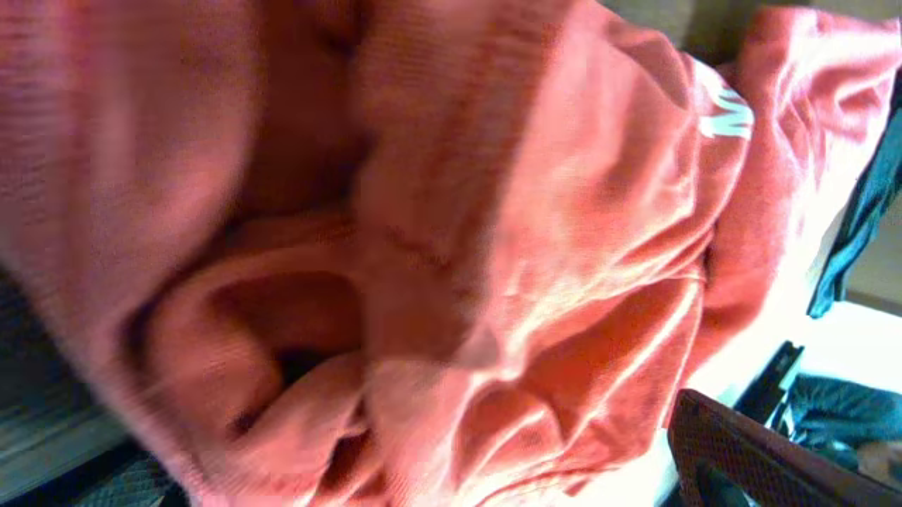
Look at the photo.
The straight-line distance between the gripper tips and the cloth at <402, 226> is four centimetres.
